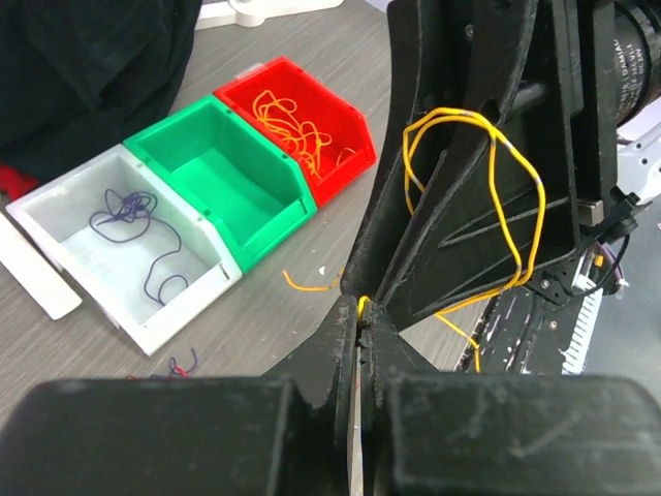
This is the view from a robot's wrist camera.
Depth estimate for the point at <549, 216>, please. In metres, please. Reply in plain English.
The distance between the lens and the point at <549, 216> is 0.156 meters.
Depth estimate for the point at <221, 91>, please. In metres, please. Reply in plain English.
The distance between the lens and the point at <221, 91> is 0.542 meters.
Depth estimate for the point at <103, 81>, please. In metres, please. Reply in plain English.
The distance between the lens and the point at <103, 81> is 0.317 meters.
